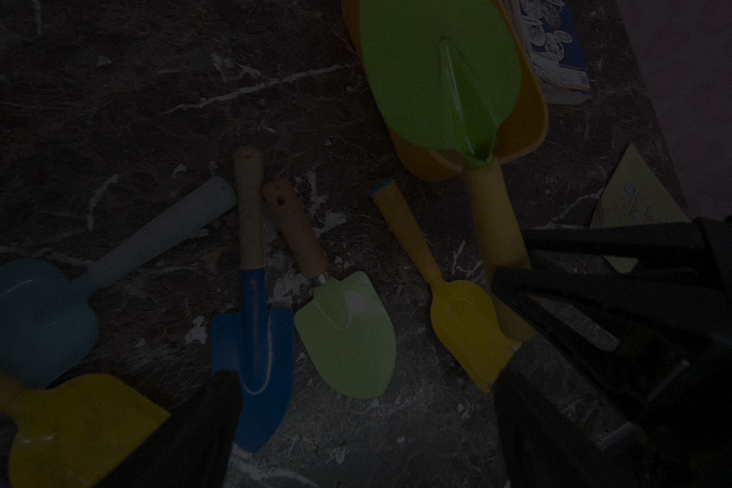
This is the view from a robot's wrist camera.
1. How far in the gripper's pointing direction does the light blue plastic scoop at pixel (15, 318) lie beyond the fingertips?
85 millimetres.
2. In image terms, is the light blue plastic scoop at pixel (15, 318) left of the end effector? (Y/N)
Y.
